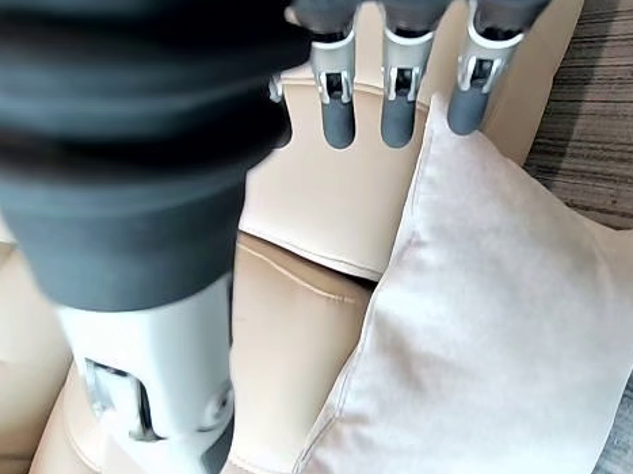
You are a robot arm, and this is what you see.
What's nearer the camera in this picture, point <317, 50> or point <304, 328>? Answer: Point <317, 50>.
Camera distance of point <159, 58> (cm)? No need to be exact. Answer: 4 cm.
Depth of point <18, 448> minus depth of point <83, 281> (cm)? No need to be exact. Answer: 80 cm.
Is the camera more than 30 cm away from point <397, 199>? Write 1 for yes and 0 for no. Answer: 1
